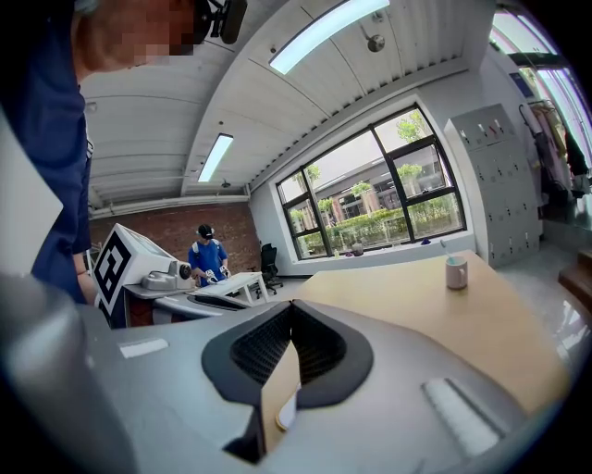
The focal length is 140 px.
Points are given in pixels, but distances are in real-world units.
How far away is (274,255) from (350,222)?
1.767m

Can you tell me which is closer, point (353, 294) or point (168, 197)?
point (353, 294)

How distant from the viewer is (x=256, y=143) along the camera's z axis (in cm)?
214.8

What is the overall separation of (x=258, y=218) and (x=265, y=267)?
147.0 centimetres

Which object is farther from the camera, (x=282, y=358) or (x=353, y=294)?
(x=353, y=294)

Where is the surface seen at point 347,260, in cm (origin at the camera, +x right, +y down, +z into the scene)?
(95.5, 51.6, 241.2)

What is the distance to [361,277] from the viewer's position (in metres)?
0.723

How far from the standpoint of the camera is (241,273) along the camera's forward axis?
1917 mm

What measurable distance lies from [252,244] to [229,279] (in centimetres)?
211.9

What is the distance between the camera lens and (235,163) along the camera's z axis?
8.264 feet

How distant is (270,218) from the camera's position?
3521 mm

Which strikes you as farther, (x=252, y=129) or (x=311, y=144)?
(x=311, y=144)

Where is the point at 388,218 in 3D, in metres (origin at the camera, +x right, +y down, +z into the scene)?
(1.638, -0.248, 2.148)

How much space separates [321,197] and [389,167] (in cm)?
145.0

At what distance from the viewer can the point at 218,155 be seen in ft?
5.448

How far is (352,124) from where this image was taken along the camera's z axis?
1839mm

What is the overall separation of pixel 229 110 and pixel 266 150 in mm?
1171

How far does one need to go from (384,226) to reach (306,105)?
232.4 cm

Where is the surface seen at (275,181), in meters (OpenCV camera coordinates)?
(-0.497, -1.277, 3.395)

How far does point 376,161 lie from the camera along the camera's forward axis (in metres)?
2.070

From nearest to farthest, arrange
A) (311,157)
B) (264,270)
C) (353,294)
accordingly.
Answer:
(353,294) < (311,157) < (264,270)

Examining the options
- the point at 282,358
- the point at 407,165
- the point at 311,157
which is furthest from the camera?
the point at 311,157

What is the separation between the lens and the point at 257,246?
3.923 meters
